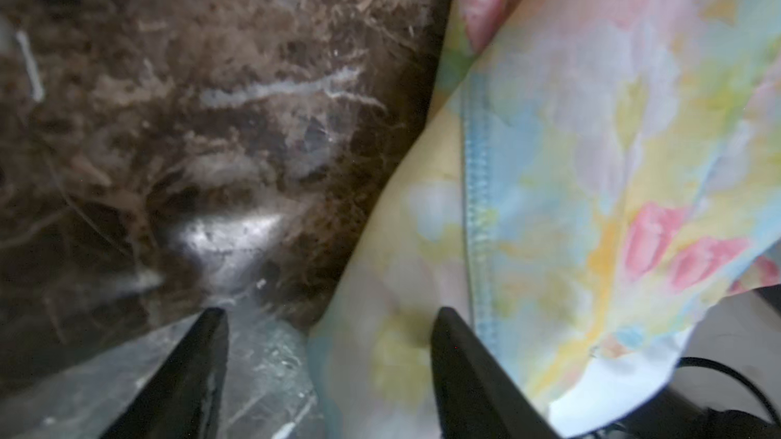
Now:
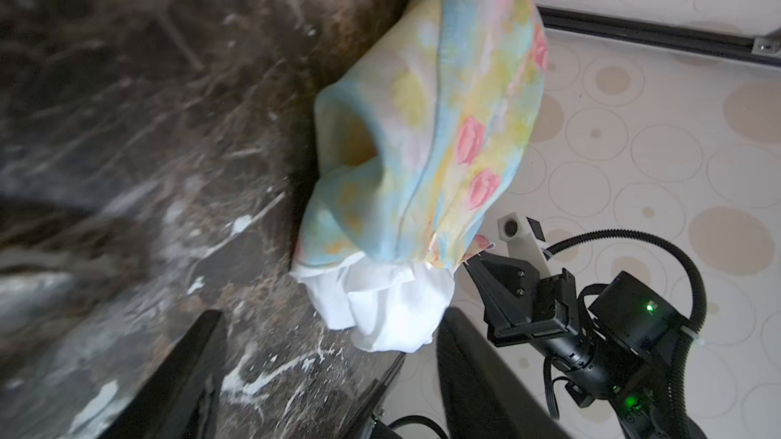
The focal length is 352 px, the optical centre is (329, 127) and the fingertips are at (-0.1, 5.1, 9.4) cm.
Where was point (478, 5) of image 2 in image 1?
[546, 100]
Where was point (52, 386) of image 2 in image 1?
out of view
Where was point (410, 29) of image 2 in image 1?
[403, 214]
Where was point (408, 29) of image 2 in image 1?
[399, 215]
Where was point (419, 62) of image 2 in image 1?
[424, 271]
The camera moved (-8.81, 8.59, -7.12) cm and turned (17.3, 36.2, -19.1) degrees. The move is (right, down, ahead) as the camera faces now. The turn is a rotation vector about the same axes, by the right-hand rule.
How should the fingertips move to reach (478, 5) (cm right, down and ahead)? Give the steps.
Match in image 1: (546, 100)
Lens distortion: small
Corrected for the turn = (546, 100) rotated by (-17.3, -36.2, 19.1) degrees = (286, 236)
Shift in y = 236 - 5 = 231 px
Pixels from centre = 236 - 127 = 109 px
Depth = (focal length · move down - pixels from centre · move ahead) / shift = (352 · 8.59 - 109 · (-7.12)) / 231 = (3023.68 - (-776.08)) / 231 = 3799.76 / 231 = 16.4 cm
Right of the camera ≈ 7.0 cm
Down from the camera ≈ -5.4 cm
From the fingertips = (right, down, depth) - fingertips = (7.0, -5.4, 16.4) - (-0.1, 5.1, 9.4) = (7.1, -10.5, 7.0) cm
If I closed now, would that point be between the fingertips? no
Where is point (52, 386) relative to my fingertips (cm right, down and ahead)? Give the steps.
Match in image 1: out of view, so can't triangulate
Depth ≈ 8.3 cm
Right of the camera ≈ -6.6 cm
Down from the camera ≈ 5.8 cm
From the fingertips = (right, down, depth) - fingertips = (-6.6, 5.8, 8.3) - (-0.1, 5.1, 9.4) = (-6.5, 0.7, -1.1) cm
If I closed now, would that point be between the fingertips? no
